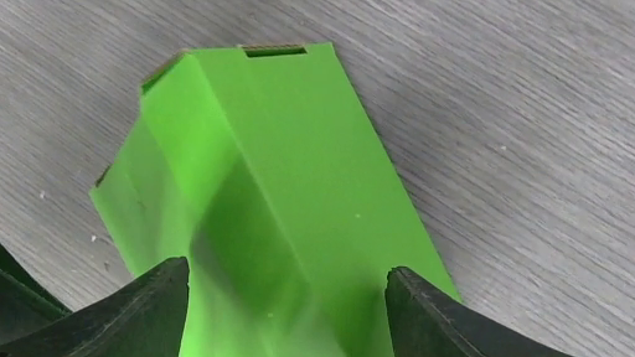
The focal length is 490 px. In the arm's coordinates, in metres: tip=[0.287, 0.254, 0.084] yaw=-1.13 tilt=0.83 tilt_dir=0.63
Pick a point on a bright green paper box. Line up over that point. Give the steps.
Bright green paper box: at (252, 170)
Where the gripper would land: (285, 271)
Offset right in the image ≈ -0.006 m
Offset up in the image ≈ 0.030 m
Image right, in the arm's axes = (cos(yaw), sin(yaw)) = (cos(-1.13), sin(-1.13)) = (0.427, -0.904)
Image up, in the arm's axes = (-sin(yaw), cos(yaw)) = (0.904, 0.427)
Move = offset right × image right + offset up × image up = -0.006 × (0.427, -0.904) + 0.030 × (0.904, 0.427) = (0.025, 0.018) m
Target = tip + move = (0.287, 0.254) + (0.025, 0.018) = (0.312, 0.272) m
Distance to move = √(0.025² + 0.018²) = 0.031 m
Lined up already (within 0.02 m)? 0.031 ≥ 0.02, so no
